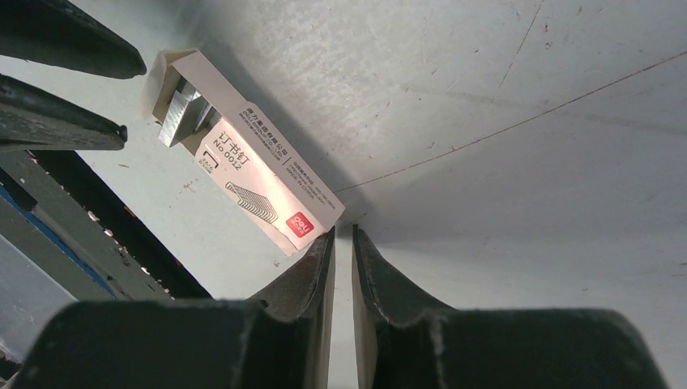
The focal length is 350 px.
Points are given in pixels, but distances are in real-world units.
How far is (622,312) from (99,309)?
0.162 meters

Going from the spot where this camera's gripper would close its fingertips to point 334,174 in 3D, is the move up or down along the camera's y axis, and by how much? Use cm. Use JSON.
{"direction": "up", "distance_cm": 2.5}

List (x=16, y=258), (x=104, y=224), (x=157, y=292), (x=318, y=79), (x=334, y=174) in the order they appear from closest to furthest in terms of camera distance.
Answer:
1. (x=318, y=79)
2. (x=334, y=174)
3. (x=104, y=224)
4. (x=157, y=292)
5. (x=16, y=258)

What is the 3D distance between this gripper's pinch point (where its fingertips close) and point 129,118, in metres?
0.110

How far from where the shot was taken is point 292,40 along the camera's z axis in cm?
11.2

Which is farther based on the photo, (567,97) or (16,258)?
(16,258)

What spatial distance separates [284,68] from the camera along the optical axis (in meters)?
0.118

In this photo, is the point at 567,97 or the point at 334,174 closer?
the point at 567,97

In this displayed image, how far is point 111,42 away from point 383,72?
0.278 ft

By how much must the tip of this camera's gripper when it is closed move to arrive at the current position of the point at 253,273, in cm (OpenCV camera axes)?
(-5.0, 2.7, 4.4)

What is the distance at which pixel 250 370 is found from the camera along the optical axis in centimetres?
3.2

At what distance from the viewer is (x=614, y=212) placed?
0.109 meters

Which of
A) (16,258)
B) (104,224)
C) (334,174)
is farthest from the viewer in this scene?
(16,258)

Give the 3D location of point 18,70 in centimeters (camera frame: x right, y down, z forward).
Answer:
(-15.4, -5.9, 16.3)

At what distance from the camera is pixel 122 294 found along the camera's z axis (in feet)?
0.856

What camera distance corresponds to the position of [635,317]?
0.128 meters

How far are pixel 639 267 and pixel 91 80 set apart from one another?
22.6 cm

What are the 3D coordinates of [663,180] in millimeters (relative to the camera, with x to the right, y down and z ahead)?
(91, -4, 99)

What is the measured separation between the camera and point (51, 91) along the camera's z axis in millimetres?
164

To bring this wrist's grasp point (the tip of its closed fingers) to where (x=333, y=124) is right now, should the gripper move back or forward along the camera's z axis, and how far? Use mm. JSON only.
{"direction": "back", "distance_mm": 26}

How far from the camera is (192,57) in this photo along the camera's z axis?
0.384 ft

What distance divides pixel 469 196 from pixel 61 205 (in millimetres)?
243

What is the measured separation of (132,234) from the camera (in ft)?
0.727

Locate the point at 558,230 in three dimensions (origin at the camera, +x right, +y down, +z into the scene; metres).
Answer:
(0.072, 0.012, 0.118)

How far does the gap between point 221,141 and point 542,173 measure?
0.350ft

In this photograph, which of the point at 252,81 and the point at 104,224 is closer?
the point at 252,81
